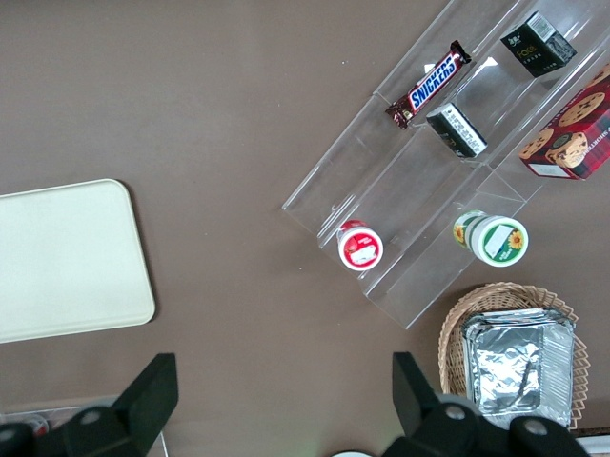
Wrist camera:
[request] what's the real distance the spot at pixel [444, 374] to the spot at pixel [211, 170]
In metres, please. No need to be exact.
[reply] about 0.50 metres
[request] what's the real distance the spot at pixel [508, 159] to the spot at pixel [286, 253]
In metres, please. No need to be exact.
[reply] about 0.37 metres
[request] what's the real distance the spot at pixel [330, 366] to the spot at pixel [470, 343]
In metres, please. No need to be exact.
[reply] about 0.24 metres
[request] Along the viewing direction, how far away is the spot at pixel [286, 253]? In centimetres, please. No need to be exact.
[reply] about 63 centimetres
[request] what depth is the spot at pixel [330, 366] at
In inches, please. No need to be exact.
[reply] about 26 inches
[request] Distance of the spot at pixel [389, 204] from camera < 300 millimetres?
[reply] no
